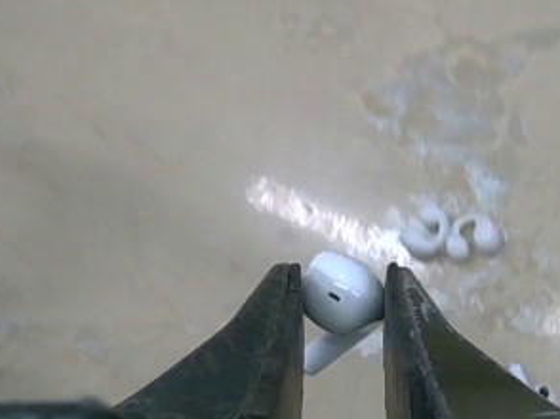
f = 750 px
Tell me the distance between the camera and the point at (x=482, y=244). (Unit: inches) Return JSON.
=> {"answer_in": 14.3}
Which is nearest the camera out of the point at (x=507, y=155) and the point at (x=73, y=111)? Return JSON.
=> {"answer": "point at (x=507, y=155)"}
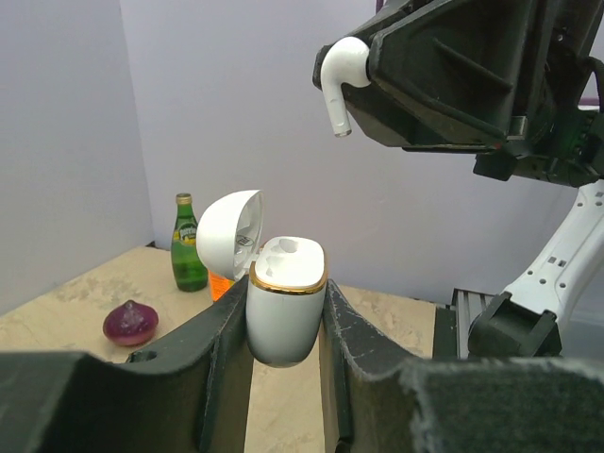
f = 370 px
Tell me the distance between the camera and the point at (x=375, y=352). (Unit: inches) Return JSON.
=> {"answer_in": 3.1}
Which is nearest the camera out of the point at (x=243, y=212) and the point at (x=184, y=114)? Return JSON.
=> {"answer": "point at (x=243, y=212)"}
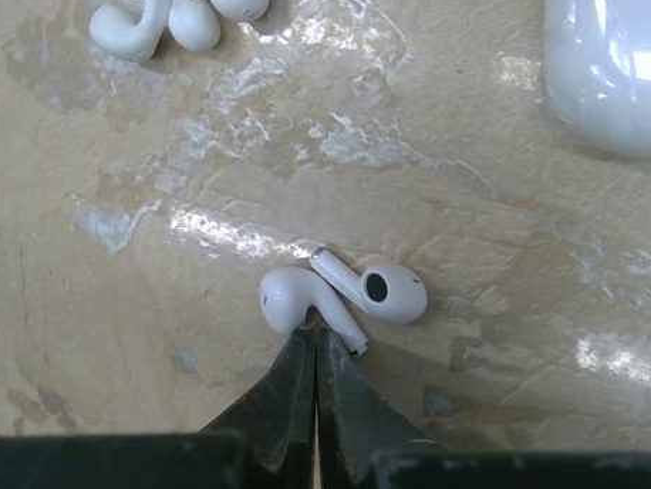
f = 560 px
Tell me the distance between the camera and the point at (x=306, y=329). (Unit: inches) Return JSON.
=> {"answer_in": 5.8}
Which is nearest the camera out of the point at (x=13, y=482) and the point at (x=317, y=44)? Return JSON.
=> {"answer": "point at (x=13, y=482)"}
